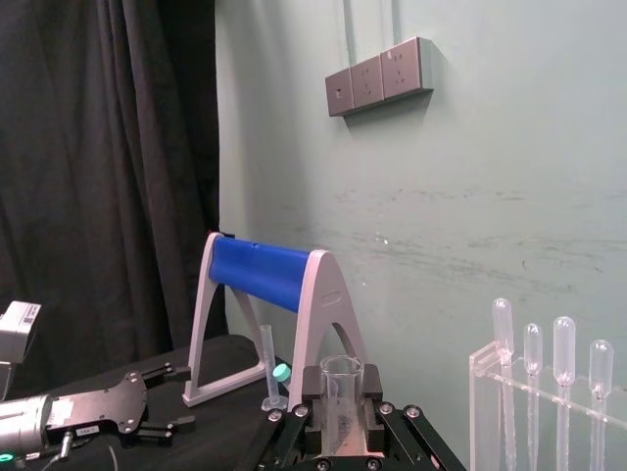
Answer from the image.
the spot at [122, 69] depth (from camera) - 37.8 in
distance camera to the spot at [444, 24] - 25.8 in
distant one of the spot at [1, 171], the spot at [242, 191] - the spot at [242, 191]
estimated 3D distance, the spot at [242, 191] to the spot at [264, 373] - 31.8 in
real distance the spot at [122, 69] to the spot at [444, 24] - 30.3 in
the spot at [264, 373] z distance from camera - 27.5 in
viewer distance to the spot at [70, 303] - 44.7 in
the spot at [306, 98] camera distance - 39.0 in
